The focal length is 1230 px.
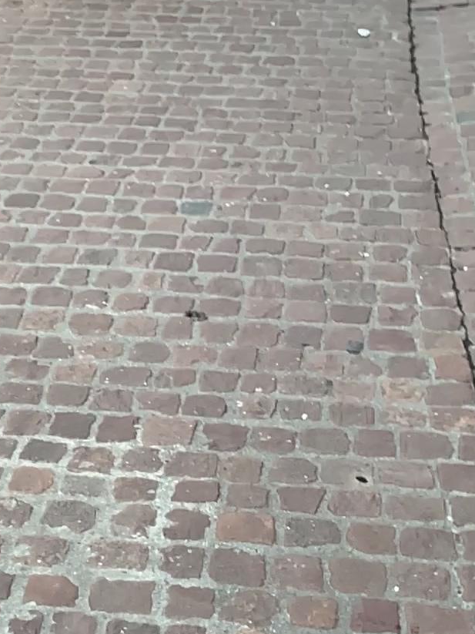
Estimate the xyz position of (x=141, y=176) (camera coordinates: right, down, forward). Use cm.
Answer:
(-29, -43, 375)

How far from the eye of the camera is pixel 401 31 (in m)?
5.00

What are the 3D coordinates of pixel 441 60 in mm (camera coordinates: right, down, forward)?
(746, -940, 4704)

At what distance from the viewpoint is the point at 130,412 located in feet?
8.63

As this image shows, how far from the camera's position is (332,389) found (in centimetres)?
272

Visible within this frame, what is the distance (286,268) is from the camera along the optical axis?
3.24m

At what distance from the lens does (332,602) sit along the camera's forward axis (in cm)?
211

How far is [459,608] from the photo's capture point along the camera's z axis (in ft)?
6.92

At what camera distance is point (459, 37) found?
494 cm

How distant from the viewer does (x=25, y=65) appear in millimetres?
4614

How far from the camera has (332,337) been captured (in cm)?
293

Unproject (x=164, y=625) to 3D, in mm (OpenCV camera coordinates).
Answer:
(-122, 523, 2049)
